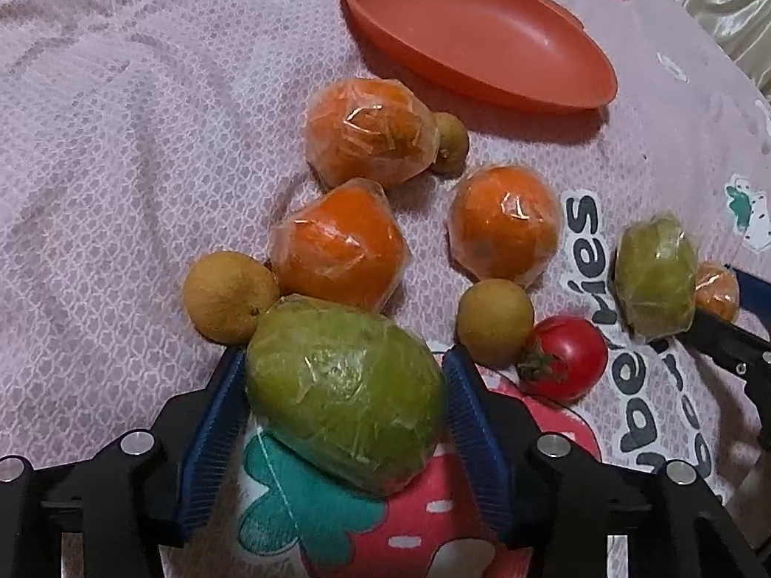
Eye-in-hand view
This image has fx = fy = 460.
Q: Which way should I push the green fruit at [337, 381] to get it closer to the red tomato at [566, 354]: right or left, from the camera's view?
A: right
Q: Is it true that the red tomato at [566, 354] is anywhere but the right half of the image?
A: no
